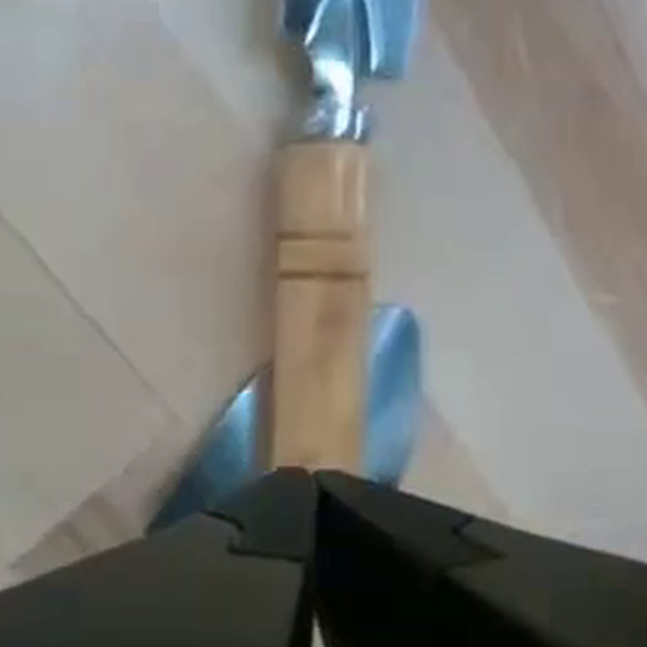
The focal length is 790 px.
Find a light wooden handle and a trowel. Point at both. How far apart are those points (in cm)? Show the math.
Light wooden handle: at (321, 264), depth ≈ 14.5 cm
Trowel: at (338, 384), depth ≈ 14.9 cm
Gap in the image plane ≈ 2.2 cm
Depth gap = 14.9 − 14.5 = 0.4 cm
Straight-line distance = √(gap in the image plane² + depth gap²) = √(2.2² + 0.4²) = 2.2 cm
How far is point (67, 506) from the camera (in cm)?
15.0
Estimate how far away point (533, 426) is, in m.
0.177
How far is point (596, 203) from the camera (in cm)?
16.8
